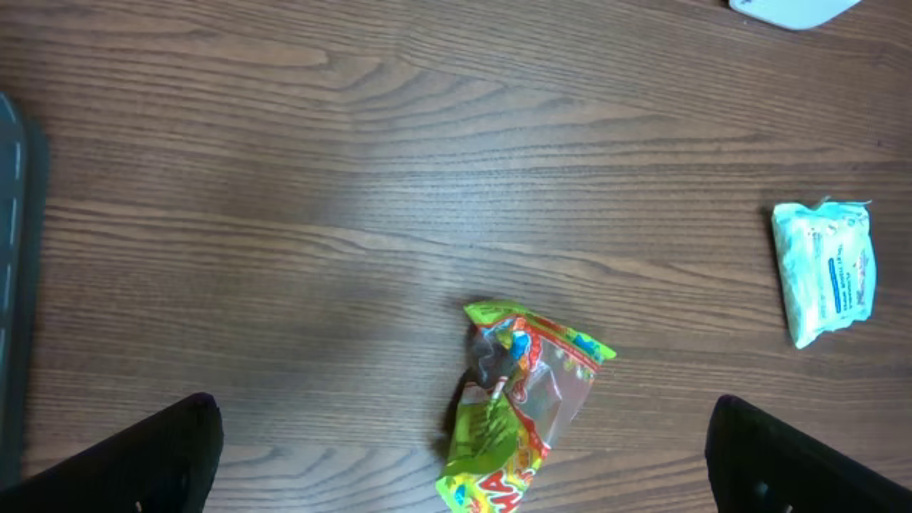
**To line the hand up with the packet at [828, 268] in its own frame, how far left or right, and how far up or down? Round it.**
Move the gripper 12 inches to the right and 4 inches down.

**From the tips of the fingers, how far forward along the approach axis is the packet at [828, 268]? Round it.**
It's 11 inches.

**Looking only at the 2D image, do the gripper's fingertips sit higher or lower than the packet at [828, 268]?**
In the 2D image, the gripper's fingertips appear lower than the packet at [828, 268].

